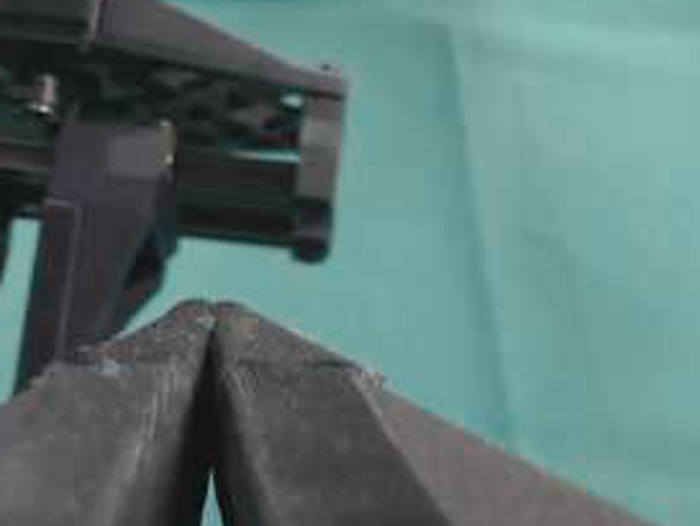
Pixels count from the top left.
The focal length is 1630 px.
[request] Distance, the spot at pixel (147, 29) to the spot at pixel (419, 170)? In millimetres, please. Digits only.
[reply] 266
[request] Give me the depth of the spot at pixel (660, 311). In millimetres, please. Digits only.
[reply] 551
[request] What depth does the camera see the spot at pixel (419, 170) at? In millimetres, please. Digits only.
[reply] 601
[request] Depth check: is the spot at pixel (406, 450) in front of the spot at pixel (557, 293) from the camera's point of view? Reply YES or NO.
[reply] YES
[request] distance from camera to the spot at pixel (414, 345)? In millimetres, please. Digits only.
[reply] 527
